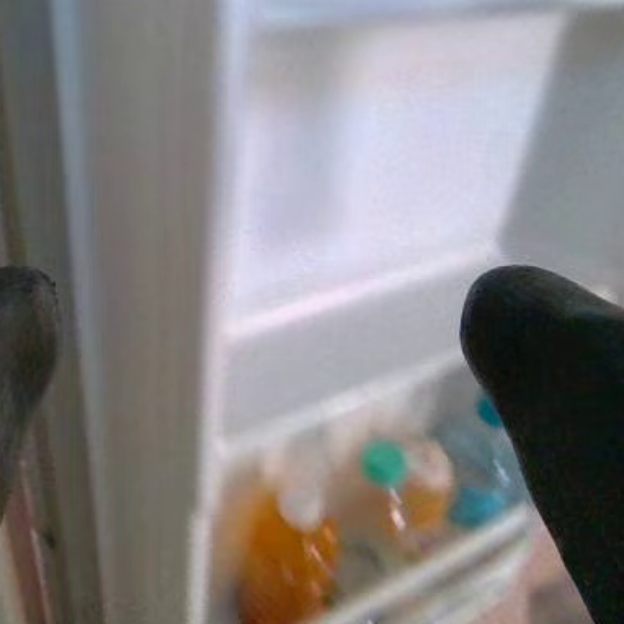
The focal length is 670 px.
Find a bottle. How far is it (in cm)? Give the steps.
Pixel: (289, 562)
Opposite edges: (248, 548), (336, 559)
Size in pixels = sqrt((336 - 248)^2 + (559 - 548)^2) = 89 px
True size: about 5.9 cm
Distance = focal length * true size / size in pixels = 670 * 5.9 / 89 = 44.4 cm
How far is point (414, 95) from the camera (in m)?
0.333
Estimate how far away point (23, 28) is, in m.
0.228
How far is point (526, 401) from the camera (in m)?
0.086
